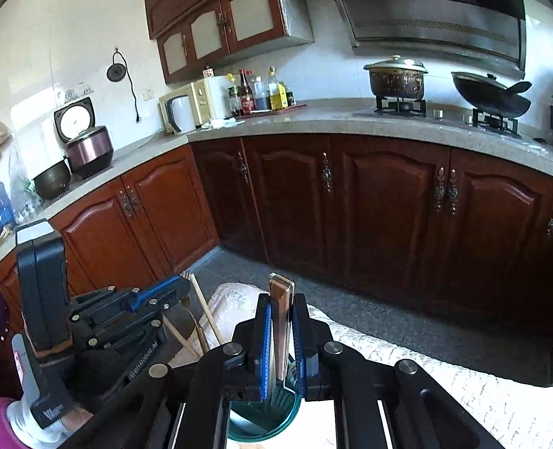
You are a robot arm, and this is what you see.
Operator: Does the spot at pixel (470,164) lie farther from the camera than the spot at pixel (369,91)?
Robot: No.
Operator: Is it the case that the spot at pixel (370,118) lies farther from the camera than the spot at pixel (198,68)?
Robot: No.
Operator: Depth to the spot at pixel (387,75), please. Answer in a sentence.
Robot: The spot at pixel (387,75) appears at a camera distance of 662mm.
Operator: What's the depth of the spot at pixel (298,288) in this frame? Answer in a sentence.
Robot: The distance between the lens and the spot at pixel (298,288) is 1190mm.
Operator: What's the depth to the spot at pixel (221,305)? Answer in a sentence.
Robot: The camera sees the spot at pixel (221,305) at a depth of 444mm.
